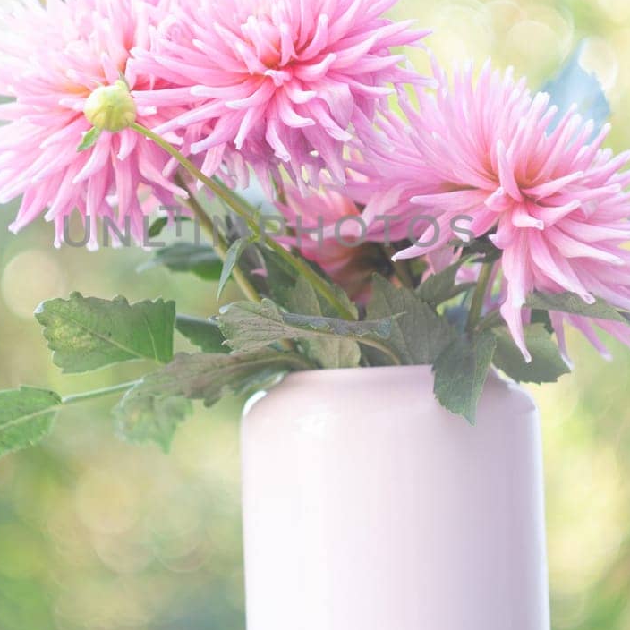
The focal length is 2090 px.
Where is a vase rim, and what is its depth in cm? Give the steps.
Pixel: (360, 370)
Edges: (283, 377), (433, 370)
Span in the image = √((433 - 283)² + (377 - 370)²) = 150 px
True span ≈ 6.1 cm
Depth = focal length × true span / span in the image = 2090 × 6.1 / 150 = 85.0 cm
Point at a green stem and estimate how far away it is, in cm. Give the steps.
Pixel: (247, 219)
Edges: (135, 123), (356, 319)
Span in the image = √((356 - 135)² + (319 - 123)²) = 295 px
True span ≈ 11.9 cm
Depth = focal length × true span / span in the image = 2090 × 11.9 / 295 = 84.3 cm
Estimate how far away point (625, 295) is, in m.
0.822
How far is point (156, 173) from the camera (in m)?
0.821
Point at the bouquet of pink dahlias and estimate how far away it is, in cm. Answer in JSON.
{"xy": [277, 175], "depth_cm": 83.7}
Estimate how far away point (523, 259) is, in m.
0.803
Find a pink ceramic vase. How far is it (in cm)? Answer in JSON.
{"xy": [397, 576], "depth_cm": 83.5}
